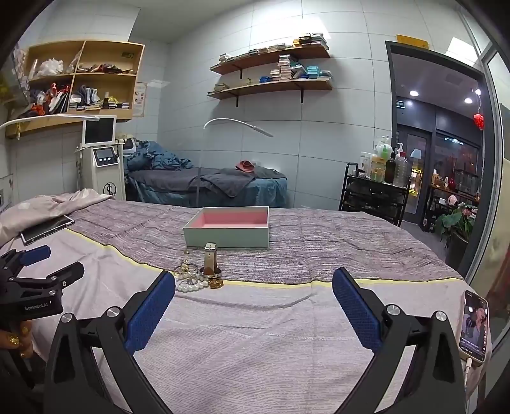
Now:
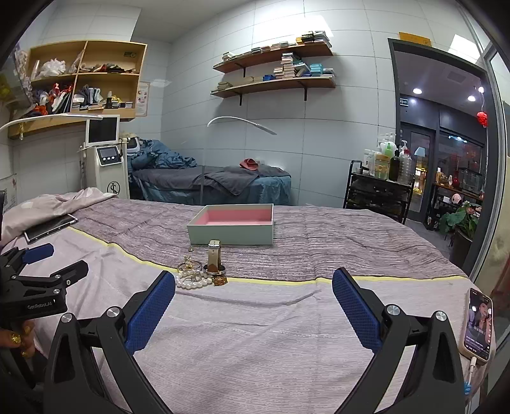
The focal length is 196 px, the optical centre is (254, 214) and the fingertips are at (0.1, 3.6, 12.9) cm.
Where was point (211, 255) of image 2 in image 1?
[207, 258]
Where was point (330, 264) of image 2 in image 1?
[326, 267]
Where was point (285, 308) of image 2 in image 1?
[281, 311]
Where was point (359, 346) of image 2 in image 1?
[355, 348]
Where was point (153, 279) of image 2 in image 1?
[152, 280]
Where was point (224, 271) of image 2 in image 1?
[220, 274]
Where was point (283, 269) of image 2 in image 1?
[279, 272]
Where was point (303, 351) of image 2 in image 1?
[299, 354]
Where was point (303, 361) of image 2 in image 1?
[300, 364]
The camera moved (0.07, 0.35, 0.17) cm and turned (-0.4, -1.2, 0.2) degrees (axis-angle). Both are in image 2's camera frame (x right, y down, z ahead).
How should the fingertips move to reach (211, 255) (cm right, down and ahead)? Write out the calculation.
Same point in image 1: (207, 258)
Lens distortion: small
Corrected for the turn = (207, 258) rotated by (0.4, 1.2, -0.2) degrees = (212, 257)
Shift in y = 257 − 255 = 2 px, too small to triangulate
Estimated depth ≈ 31.1 cm
Right of the camera ≈ -7.1 cm
Down from the camera ≈ 6.7 cm
From the fingertips = (right, down, depth) − fingertips = (-7.1, 6.7, 31.1) − (0.1, 3.6, 12.9) = (-7.2, 3.1, 18.2) cm
Between the fingers? no
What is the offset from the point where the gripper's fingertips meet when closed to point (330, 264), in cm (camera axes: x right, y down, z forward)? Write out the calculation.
Same point in image 1: (326, 267)
Lens distortion: small
Corrected for the turn = (326, 267) rotated by (0.4, 1.2, -0.2) degrees = (331, 266)
Shift in y = 266 − 264 = 2 px, too small to triangulate
Estimated depth ≈ 32.2 cm
Right of the camera ≈ 13.4 cm
Down from the camera ≈ 8.8 cm
From the fingertips = (right, down, depth) − fingertips = (13.4, 8.8, 32.2) − (0.1, 3.6, 12.9) = (13.3, 5.2, 19.3) cm
Between the fingers? no
